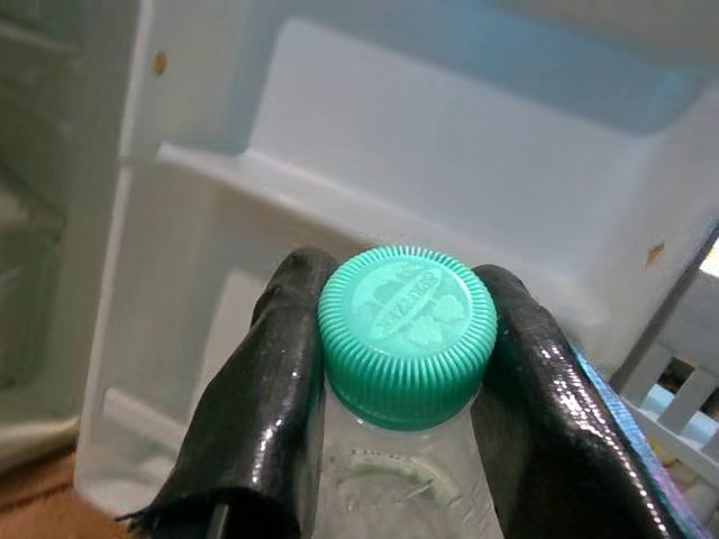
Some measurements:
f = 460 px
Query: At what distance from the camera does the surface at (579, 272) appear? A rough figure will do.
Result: 30 centimetres or so.
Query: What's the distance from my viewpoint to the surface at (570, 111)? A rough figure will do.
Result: It's 28 centimetres away.
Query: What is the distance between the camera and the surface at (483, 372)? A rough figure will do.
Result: About 8 centimetres.
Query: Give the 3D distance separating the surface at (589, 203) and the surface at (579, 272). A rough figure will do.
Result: The distance is about 5 centimetres.
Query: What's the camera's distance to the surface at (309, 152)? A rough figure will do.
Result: Around 34 centimetres.
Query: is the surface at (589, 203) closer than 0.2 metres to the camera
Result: Nope.
